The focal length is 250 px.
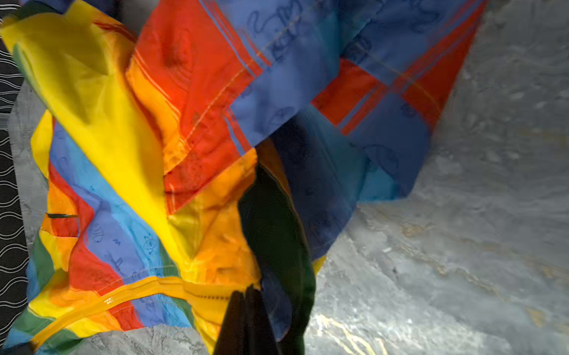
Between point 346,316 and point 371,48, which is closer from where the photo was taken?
point 371,48

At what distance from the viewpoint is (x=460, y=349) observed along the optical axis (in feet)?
0.451

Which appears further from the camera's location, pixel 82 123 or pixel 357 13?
pixel 82 123

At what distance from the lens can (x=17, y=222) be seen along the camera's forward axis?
22.71 inches

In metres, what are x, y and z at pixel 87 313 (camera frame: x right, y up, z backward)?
(-0.228, -0.148, -0.262)

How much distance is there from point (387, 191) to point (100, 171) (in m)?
0.167

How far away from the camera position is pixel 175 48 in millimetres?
118

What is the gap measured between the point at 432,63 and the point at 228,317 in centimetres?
11.7

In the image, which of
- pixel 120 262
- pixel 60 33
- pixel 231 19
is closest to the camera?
pixel 231 19

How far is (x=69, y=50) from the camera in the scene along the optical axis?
14.4 centimetres

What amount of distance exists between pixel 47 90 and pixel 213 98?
122mm

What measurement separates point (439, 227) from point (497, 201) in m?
0.024

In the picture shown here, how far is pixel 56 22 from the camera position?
154 mm

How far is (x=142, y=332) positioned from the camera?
0.940 feet

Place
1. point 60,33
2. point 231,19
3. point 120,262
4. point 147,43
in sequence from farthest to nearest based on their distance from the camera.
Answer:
point 120,262 > point 60,33 > point 147,43 > point 231,19

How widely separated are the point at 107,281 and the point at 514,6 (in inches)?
12.77

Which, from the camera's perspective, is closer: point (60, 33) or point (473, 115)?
point (473, 115)

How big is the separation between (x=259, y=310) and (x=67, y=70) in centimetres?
18.0

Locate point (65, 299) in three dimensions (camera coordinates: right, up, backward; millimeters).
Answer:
(-256, -135, -261)

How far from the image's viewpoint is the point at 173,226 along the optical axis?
0.416ft

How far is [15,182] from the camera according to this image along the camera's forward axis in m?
0.588

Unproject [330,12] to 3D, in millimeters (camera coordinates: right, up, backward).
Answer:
(18, 63, -101)

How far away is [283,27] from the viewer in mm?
99
